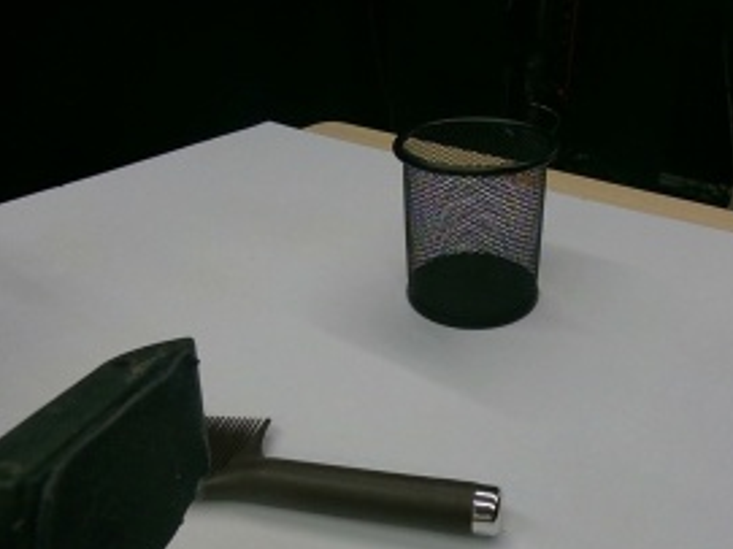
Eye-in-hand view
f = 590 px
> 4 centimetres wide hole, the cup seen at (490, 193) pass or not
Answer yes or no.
no
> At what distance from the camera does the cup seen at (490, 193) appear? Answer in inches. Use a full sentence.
The cup seen at (490, 193) sits 11.8 inches from the camera.
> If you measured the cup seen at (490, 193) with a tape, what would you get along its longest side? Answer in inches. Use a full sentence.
At full length, the cup seen at (490, 193) measures close to 4.8 inches.
